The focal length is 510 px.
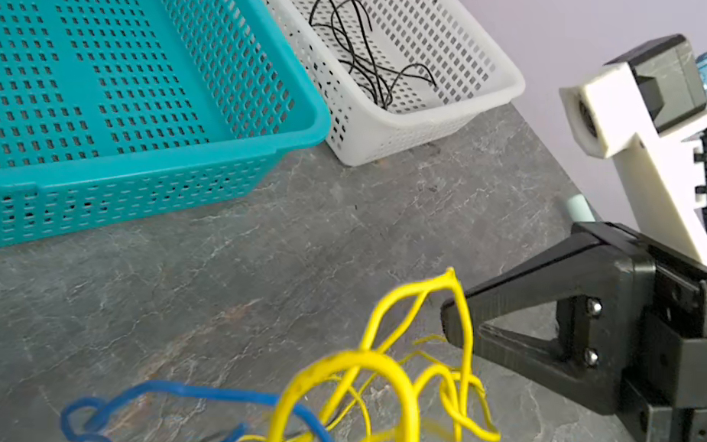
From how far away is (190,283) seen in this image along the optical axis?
40.6 centimetres

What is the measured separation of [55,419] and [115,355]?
0.150 feet

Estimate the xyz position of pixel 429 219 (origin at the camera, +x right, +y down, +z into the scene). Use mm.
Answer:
(84, -1, 546)

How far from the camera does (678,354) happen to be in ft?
0.577

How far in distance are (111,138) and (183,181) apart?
0.353 ft

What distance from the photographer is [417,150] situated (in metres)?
0.605

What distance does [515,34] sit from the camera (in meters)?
0.814

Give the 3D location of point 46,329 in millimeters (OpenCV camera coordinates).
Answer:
(-191, 64, 352)

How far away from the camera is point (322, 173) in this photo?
523 millimetres

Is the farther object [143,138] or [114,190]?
[143,138]

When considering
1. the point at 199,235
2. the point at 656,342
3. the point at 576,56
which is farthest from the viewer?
the point at 576,56

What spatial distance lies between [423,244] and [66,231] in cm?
30.2

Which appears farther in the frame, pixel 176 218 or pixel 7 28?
pixel 7 28

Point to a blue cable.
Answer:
[186, 390]

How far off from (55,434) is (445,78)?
1.711 ft

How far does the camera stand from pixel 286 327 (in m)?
0.413

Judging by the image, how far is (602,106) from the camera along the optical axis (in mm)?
190

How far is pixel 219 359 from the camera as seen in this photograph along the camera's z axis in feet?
1.247
